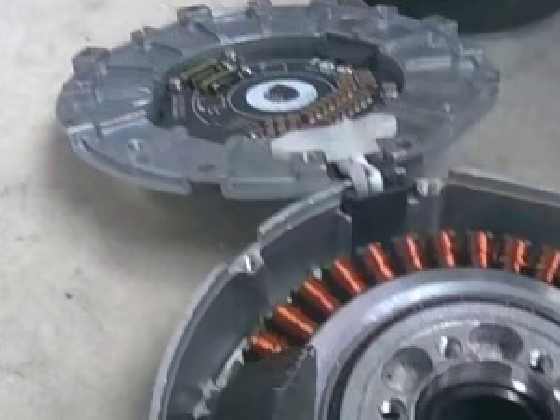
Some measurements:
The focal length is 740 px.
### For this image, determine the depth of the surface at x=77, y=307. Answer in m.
0.133

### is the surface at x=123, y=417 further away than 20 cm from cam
No

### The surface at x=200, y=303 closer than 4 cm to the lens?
No

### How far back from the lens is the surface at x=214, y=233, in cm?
14.1

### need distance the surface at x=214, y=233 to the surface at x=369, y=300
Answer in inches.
1.6

